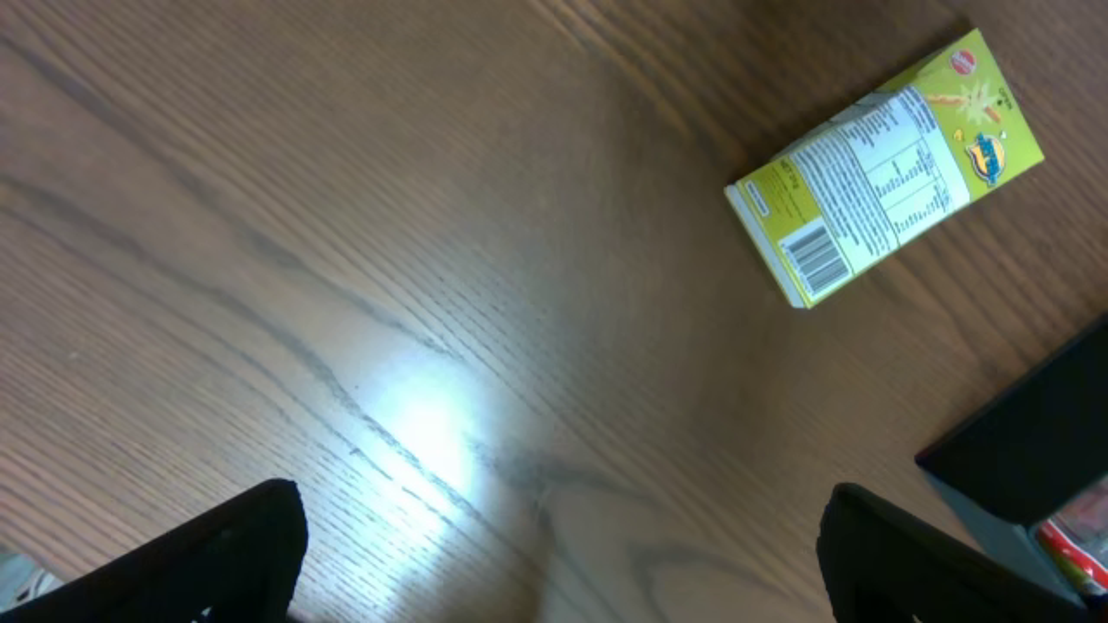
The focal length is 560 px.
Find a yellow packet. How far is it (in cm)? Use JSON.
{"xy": [928, 144], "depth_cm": 28.6}
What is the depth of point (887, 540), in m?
0.077
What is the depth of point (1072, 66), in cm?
31.5
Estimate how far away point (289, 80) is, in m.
0.311
